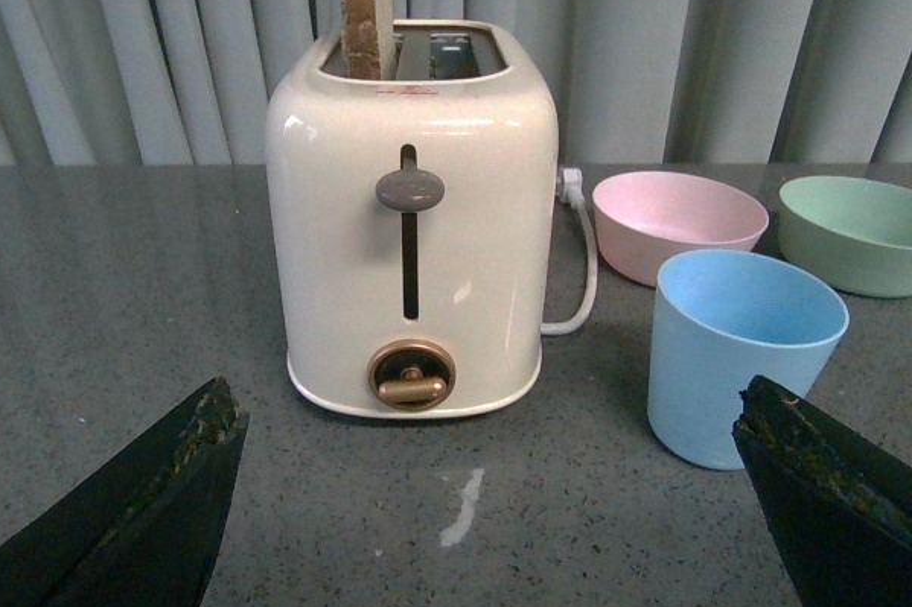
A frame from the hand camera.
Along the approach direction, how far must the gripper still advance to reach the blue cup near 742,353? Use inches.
4.3
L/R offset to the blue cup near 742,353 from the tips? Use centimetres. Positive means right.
11.6
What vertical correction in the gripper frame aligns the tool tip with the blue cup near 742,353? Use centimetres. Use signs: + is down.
8.1
